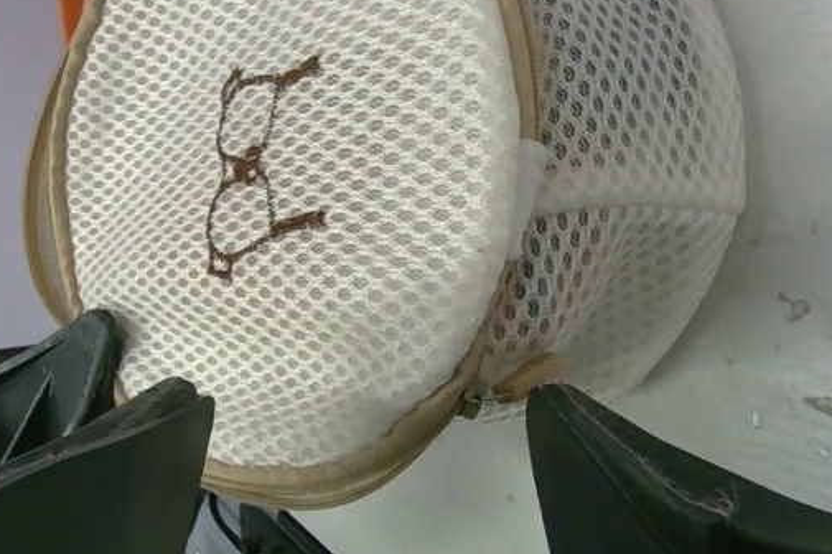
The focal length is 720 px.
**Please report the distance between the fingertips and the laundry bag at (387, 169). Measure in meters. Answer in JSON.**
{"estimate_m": 0.046}

